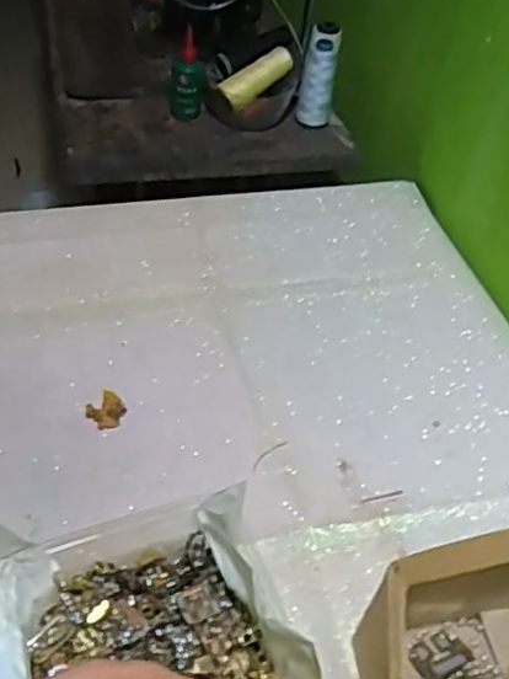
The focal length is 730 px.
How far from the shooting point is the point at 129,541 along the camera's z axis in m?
0.494

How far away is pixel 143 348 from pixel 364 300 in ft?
0.750

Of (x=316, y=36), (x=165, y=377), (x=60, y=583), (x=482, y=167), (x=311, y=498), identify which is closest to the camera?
(x=60, y=583)

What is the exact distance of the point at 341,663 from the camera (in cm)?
51.1

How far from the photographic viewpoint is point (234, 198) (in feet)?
2.728

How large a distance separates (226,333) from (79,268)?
0.171 metres

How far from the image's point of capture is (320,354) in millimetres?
691

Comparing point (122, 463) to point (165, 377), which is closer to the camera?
point (122, 463)

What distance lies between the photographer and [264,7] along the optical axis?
0.952 metres

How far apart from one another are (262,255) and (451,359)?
0.217 meters

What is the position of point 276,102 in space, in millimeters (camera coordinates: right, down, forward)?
(28, -302, 913)

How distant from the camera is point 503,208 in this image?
73.6 cm

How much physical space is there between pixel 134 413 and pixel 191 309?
0.136 meters

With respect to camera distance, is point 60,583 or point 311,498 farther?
point 311,498

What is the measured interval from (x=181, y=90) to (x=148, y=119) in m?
0.059

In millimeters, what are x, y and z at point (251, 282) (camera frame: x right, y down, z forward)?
(-3, -59, 743)

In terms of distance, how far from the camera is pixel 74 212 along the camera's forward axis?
78.6 centimetres

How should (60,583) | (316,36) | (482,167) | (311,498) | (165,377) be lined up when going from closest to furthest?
(60,583) → (311,498) → (165,377) → (482,167) → (316,36)

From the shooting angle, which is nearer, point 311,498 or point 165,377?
point 311,498

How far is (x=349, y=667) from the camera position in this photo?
0.509 m

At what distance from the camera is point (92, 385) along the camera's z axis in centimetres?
63.5

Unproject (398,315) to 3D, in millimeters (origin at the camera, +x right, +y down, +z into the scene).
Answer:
(143, -24, 730)

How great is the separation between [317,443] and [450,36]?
18.38 inches
